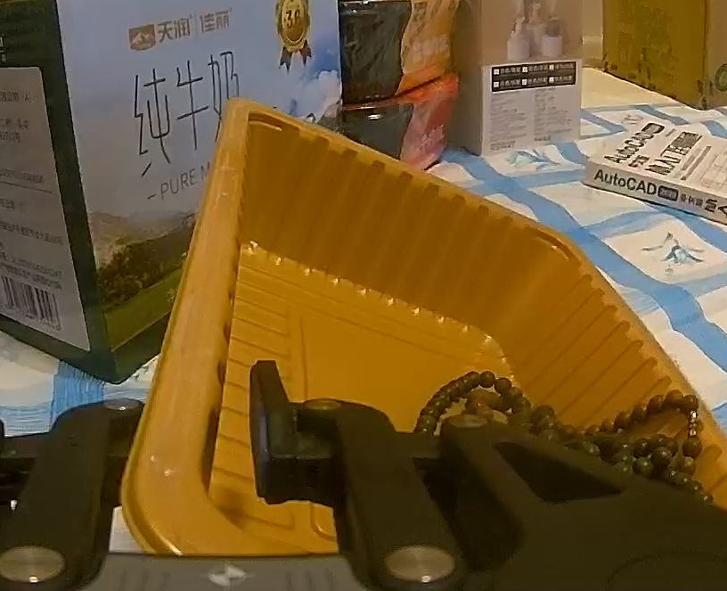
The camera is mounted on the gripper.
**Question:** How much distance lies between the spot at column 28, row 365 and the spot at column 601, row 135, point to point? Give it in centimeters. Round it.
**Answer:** 64

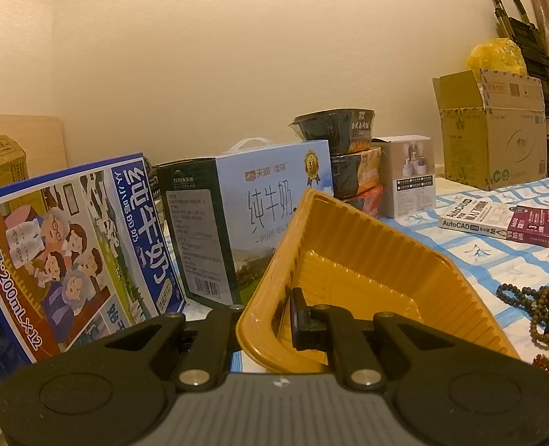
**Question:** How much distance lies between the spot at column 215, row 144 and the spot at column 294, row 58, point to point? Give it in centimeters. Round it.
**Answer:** 49

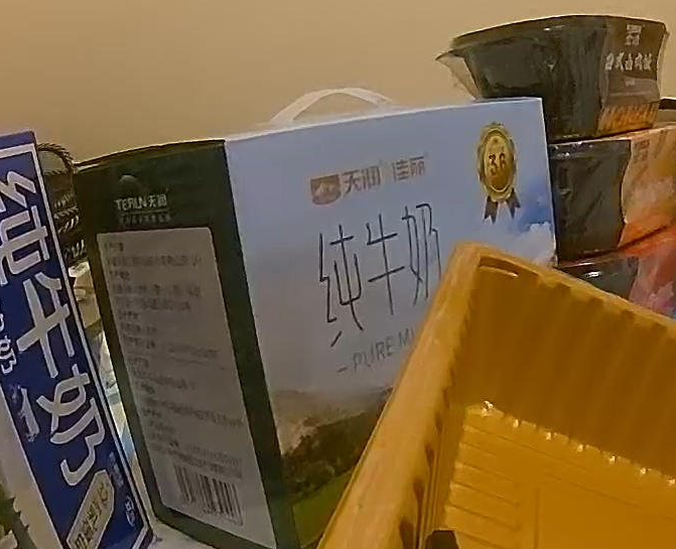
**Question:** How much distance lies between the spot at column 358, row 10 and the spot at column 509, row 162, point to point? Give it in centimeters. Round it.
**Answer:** 76

